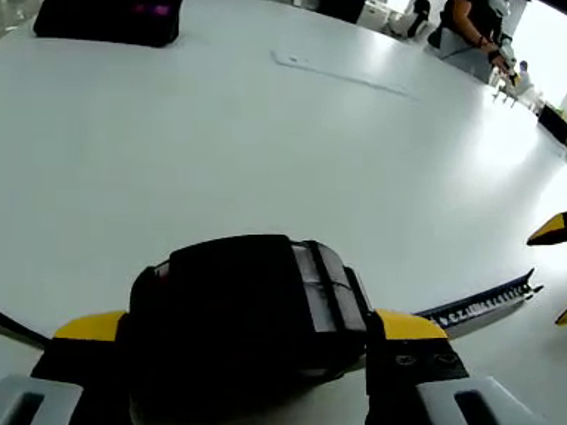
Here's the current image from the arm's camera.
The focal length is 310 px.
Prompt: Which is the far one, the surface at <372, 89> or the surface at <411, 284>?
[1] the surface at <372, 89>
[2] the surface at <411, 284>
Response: 1

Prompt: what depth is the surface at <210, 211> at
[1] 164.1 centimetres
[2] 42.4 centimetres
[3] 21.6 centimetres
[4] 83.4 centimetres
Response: 3

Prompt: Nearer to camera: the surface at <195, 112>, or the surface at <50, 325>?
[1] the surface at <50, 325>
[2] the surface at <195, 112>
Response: 1

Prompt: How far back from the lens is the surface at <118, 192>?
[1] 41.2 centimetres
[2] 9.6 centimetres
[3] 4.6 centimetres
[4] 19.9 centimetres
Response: 4

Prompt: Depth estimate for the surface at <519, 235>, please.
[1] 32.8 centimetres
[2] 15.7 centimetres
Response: 1

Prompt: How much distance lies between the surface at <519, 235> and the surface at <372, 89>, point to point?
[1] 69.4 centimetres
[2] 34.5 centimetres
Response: 2

